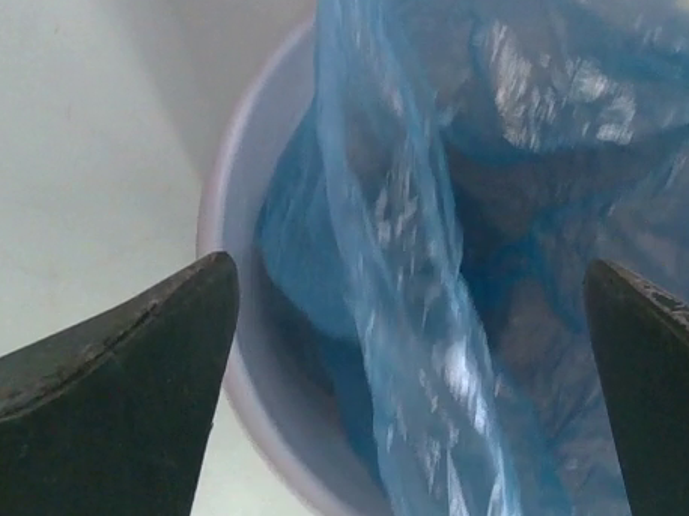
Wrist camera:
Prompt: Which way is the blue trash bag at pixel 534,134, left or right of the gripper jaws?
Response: right

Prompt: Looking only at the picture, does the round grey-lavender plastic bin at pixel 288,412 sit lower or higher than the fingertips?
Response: lower

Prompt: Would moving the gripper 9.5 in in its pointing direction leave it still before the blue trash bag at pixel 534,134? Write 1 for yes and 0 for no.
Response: 0

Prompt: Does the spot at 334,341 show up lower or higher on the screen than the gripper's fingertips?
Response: lower

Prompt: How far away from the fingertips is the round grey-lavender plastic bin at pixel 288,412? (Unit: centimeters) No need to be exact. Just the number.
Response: 10

